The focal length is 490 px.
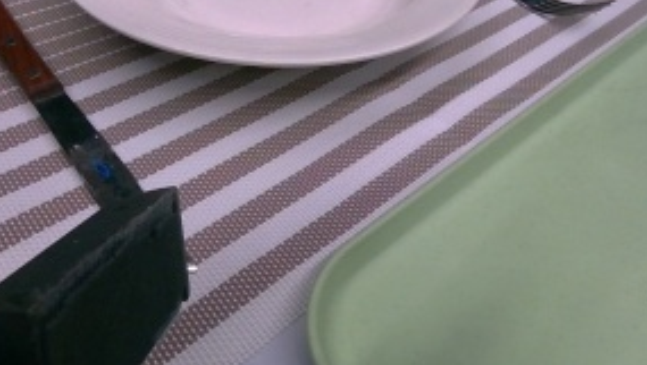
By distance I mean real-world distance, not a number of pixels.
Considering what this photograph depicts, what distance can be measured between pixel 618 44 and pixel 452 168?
0.143 meters

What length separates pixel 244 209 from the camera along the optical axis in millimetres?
188

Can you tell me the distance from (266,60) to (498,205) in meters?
0.105

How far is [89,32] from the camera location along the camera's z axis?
25.3 centimetres

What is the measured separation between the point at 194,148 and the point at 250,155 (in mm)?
23

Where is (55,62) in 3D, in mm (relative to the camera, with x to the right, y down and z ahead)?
(-121, -55, 238)

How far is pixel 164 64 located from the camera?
0.239 m

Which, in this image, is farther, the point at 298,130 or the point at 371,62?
the point at 371,62

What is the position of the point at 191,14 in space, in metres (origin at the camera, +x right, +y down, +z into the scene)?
(-0.065, -0.083, 0.251)

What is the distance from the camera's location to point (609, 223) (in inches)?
7.23

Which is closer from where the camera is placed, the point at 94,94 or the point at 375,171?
the point at 375,171

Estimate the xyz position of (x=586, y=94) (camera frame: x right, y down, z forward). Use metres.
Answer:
(0.132, -0.044, 0.232)

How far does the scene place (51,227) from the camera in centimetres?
18.1

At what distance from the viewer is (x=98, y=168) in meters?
0.196

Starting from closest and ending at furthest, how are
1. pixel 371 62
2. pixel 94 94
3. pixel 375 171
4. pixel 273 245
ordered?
1. pixel 273 245
2. pixel 375 171
3. pixel 94 94
4. pixel 371 62

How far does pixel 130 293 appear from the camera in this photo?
0.073 meters

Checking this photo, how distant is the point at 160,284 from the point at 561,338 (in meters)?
0.132

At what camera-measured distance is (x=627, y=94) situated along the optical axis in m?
0.234

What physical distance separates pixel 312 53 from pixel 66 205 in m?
0.106

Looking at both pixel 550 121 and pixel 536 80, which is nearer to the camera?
pixel 550 121

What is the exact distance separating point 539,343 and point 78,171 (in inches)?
6.97

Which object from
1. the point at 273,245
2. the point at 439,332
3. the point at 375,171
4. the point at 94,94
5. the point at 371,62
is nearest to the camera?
the point at 439,332

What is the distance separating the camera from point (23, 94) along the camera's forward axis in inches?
8.83
